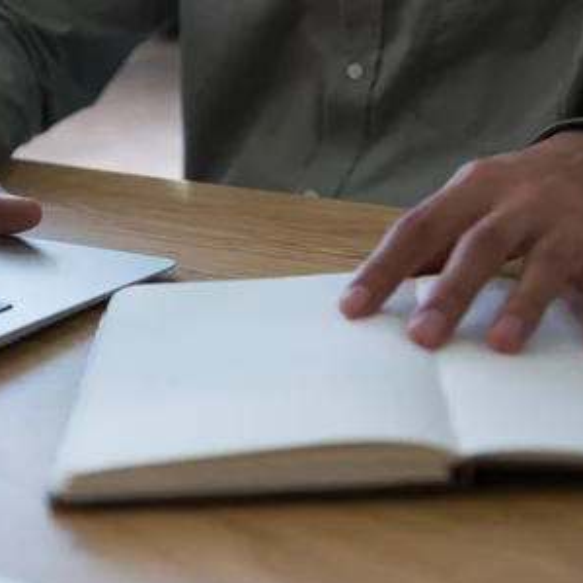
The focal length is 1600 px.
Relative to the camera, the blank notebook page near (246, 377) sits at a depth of 615 millimeters.
